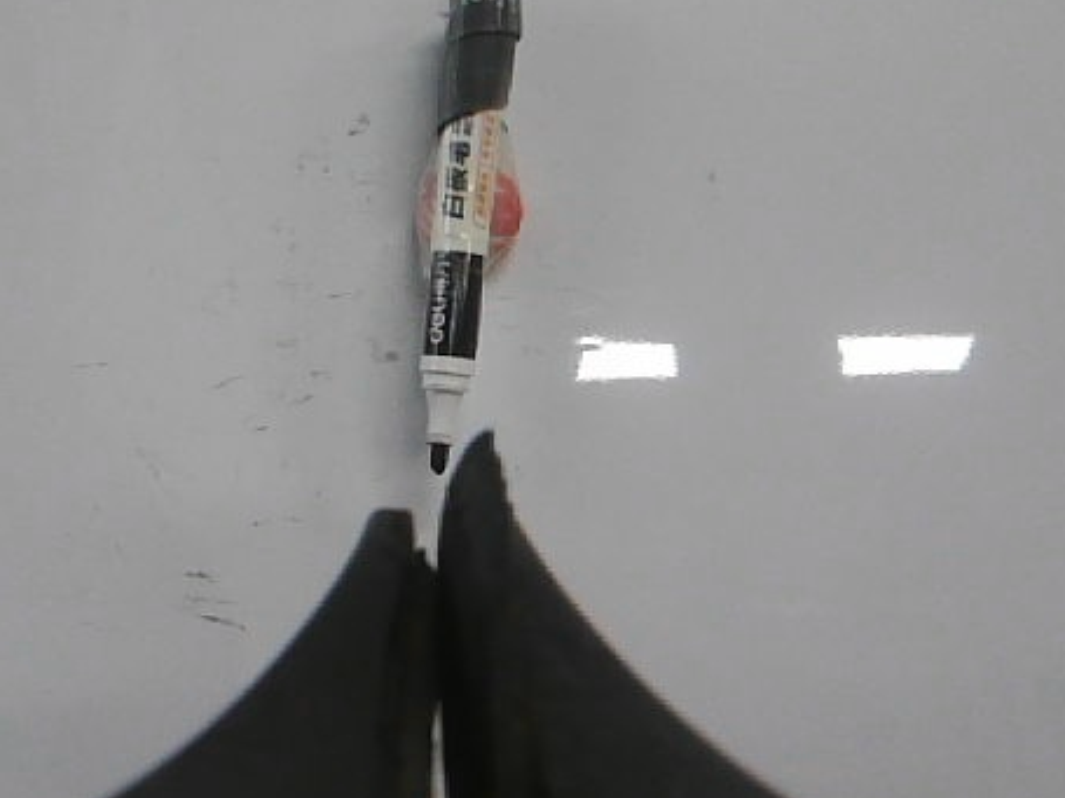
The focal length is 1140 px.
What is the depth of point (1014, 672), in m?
0.300
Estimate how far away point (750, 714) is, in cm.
30.4
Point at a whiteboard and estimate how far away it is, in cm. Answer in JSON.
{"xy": [50, 169], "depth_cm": 33.8}
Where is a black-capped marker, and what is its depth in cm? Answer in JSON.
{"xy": [466, 216], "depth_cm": 30.3}
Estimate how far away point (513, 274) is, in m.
0.328
